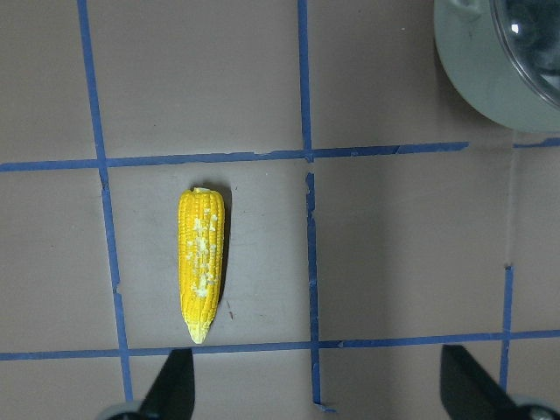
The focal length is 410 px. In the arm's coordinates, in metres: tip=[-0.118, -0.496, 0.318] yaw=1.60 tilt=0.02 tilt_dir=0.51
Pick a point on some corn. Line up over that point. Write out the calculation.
Corn: pixel (201, 205)
Going straight down, the gripper lands at: (292, 224)
Error right in the image ≈ -0.098 m
Error up in the image ≈ 0.030 m
Image right, in the arm's axes = (cos(yaw), sin(yaw)) = (cos(1.60), sin(1.60)) = (-0.029, 1.000)
Image up, in the arm's axes = (-sin(yaw), cos(yaw)) = (-1.000, -0.029)
Move = error right * image right + error up * image up = -0.098 * (-0.029, 1.000) + 0.030 * (-1.000, -0.029) = (-0.027, -0.099) m
Target = tip + move = (-0.118, -0.496) + (-0.027, -0.099) = (-0.145, -0.595) m
Length of the move = sqrt((-0.027)^2 + (-0.099)^2) = 0.103 m
Lined up before the move (within 0.02 m)? 0.103 >= 0.02, so no
